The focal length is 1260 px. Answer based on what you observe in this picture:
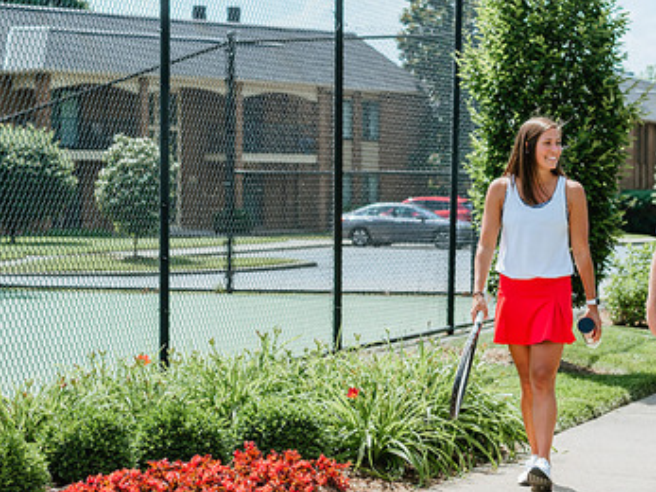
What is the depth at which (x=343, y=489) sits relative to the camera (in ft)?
21.2

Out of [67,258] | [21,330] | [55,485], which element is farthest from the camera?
[21,330]

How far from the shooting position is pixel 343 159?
10.7 metres

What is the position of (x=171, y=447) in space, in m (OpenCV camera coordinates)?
(-0.82, 1.05, 6.57)

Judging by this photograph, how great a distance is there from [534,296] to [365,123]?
5.52 meters

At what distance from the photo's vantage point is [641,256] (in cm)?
1506

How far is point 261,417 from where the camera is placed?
694cm

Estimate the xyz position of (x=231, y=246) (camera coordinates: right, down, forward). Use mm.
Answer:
(-779, 8, 10188)

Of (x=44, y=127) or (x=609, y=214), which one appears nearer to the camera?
(x=44, y=127)

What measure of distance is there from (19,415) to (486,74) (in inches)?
228

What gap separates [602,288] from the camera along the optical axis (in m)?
15.7

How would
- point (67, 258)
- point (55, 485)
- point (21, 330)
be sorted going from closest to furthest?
1. point (55, 485)
2. point (67, 258)
3. point (21, 330)

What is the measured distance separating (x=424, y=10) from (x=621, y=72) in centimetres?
279

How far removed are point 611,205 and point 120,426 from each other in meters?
6.18

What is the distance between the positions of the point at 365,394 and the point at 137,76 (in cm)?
262

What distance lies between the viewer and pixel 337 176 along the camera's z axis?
10312 millimetres

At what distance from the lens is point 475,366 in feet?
26.3

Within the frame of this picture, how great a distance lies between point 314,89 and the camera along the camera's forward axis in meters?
10.8

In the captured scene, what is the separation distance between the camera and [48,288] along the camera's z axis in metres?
8.21

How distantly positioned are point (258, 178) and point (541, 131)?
12.0 feet

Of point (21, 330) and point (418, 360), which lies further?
point (21, 330)

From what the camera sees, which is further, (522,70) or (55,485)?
(522,70)

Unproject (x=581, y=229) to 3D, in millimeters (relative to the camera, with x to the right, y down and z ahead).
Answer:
(1365, -90, 7026)
